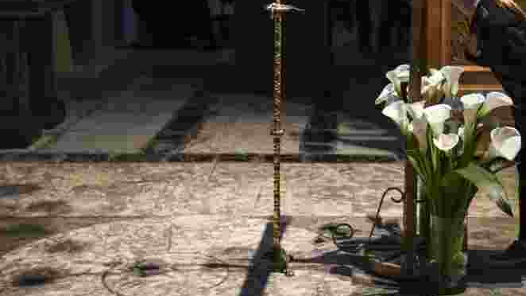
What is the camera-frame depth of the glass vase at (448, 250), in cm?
405.5
